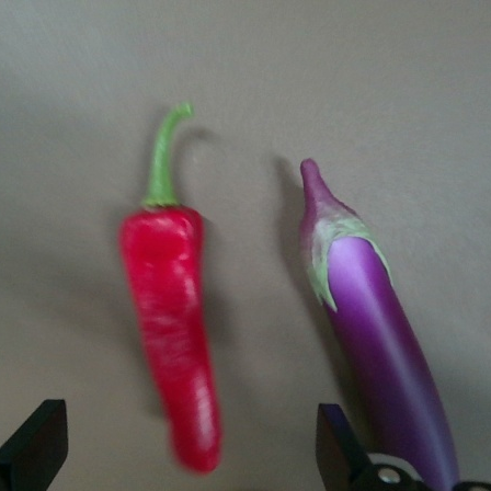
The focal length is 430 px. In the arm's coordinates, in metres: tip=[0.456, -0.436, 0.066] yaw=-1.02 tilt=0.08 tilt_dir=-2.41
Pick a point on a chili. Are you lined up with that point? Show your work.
Chili: pixel (173, 329)
Where the gripper would land: (196, 384)
Offset right in the image ≈ -0.010 m
Offset up in the image ≈ 0.027 m
Image right, in the arm's axes = (cos(yaw), sin(yaw)) = (cos(-1.02), sin(-1.02)) = (0.523, -0.852)
Image up, in the arm's axes = (-sin(yaw), cos(yaw)) = (0.852, 0.523)
Move = offset right × image right + offset up × image up = -0.010 × (0.523, -0.852) + 0.027 × (0.852, 0.523) = (0.018, 0.023) m
New position = tip + move = (0.456, -0.436) + (0.018, 0.023) = (0.474, -0.413) m
Distance to move = √(0.018² + 0.023²) = 0.029 m
Lined up (within 0.02 m)? 0.029 ≥ 0.02, so no
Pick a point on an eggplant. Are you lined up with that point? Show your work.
Eggplant: pixel (379, 341)
Where the gripper would land: (196, 384)
Offset right in the image ≈ 0.084 m
Offset up in the image ≈ 0.021 m
Image right, in the arm's axes = (cos(yaw), sin(yaw)) = (cos(-1.02), sin(-1.02)) = (0.523, -0.852)
Image up, in the arm's axes = (-sin(yaw), cos(yaw)) = (0.852, 0.523)
Move = offset right × image right + offset up × image up = 0.084 × (0.523, -0.852) + 0.021 × (0.852, 0.523) = (0.062, -0.061) m
New position = tip + move = (0.456, -0.436) + (0.062, -0.061) = (0.518, -0.497) m
Distance to move = √(0.062² + (-0.061)²) = 0.087 m
Lined up (within 0.02 m)? 0.087 ≥ 0.02, so no
